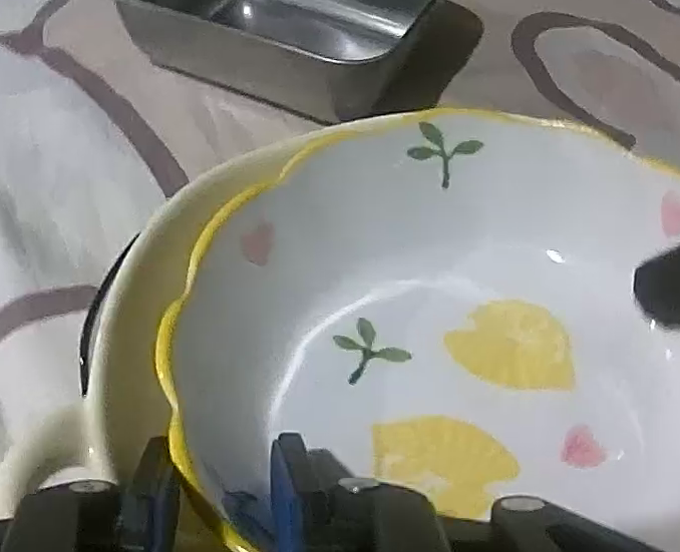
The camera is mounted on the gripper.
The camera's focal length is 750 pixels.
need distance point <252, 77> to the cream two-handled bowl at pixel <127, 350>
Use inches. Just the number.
6.3

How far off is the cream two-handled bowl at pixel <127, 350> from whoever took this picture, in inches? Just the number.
6.6

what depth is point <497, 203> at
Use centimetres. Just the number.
21.1

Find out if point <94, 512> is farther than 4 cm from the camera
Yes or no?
yes

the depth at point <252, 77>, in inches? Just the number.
11.6

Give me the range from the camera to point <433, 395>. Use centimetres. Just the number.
19.2

